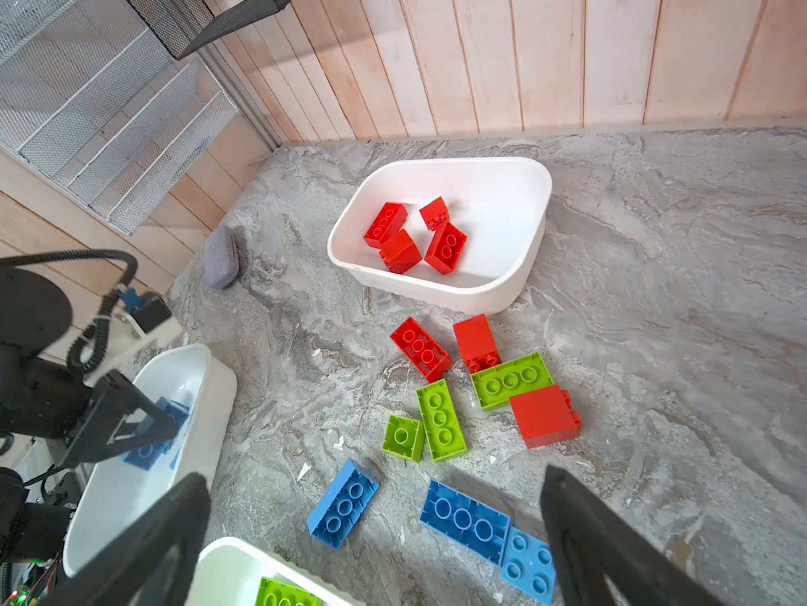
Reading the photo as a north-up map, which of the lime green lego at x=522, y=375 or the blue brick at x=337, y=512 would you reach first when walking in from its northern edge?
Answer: The lime green lego.
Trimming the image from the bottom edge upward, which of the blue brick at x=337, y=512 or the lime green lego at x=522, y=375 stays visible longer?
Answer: The lime green lego.
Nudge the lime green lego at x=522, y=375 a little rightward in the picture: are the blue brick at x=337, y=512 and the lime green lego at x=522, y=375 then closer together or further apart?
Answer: Further apart.
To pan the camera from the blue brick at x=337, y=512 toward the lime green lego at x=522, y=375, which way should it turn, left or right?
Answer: Right.
